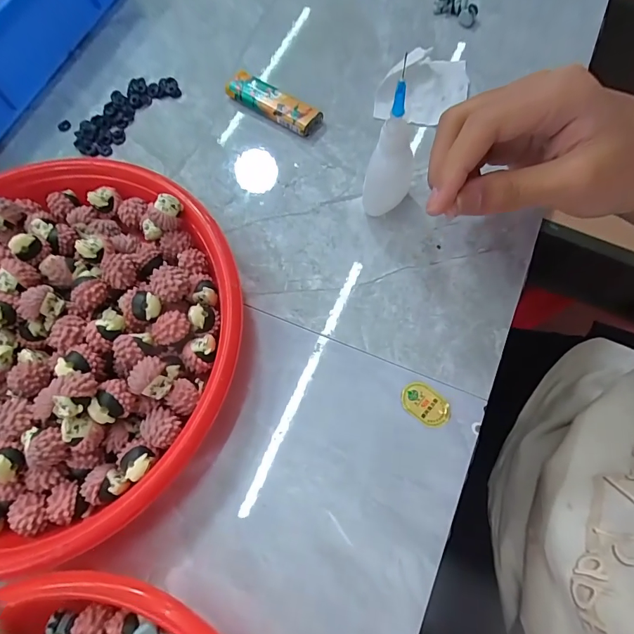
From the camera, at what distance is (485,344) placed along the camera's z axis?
0.751 feet

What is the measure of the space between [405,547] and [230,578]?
0.09 meters

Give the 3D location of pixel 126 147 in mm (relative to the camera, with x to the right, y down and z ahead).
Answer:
(-143, -128, 300)

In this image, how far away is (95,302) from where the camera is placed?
0.23m

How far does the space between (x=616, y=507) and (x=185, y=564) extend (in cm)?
24.6

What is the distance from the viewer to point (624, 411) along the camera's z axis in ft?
0.93

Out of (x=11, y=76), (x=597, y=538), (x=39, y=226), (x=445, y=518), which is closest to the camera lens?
(x=445, y=518)

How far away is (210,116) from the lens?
0.30 meters

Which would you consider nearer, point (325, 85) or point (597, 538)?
point (597, 538)

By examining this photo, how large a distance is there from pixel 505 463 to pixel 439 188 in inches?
10.23

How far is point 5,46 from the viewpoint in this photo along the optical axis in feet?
1.13

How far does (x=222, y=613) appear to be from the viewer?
0.19m

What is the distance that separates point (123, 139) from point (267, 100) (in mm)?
113

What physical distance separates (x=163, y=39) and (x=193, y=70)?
0.05 meters

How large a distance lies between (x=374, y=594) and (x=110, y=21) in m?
0.47

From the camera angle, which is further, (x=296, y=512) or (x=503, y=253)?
(x=503, y=253)

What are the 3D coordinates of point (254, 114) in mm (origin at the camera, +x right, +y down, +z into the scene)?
(-46, -150, 297)

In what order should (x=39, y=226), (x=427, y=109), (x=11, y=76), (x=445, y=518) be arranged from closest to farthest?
1. (x=445, y=518)
2. (x=39, y=226)
3. (x=427, y=109)
4. (x=11, y=76)

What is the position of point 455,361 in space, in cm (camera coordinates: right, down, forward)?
(7.8, 2.5, 22.6)

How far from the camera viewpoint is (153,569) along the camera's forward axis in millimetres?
200

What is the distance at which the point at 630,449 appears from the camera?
0.26m

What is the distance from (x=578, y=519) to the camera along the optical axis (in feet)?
0.81

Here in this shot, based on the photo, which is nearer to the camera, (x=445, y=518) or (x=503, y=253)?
(x=445, y=518)
